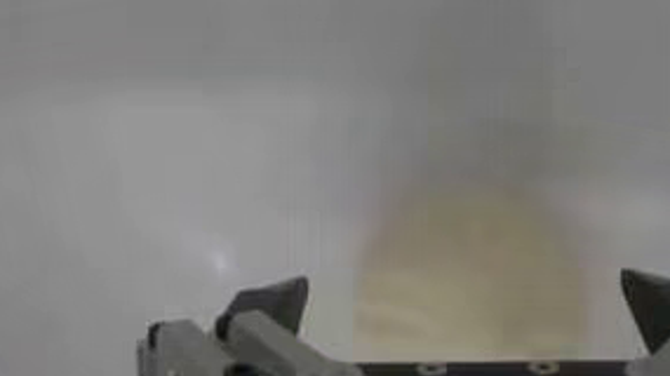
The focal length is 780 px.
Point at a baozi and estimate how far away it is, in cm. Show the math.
Pixel: (471, 273)
Endpoints: (360, 273), (581, 273)
Span in the image = 581 - 360 = 221 px
Physical span: about 7.8 cm
Distance from the camera = focal length * physical span / span in the image = 780 * 7.8 / 221 = 27.5 cm
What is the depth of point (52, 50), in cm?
24.5
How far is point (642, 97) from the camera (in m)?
0.27
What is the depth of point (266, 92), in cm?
25.6
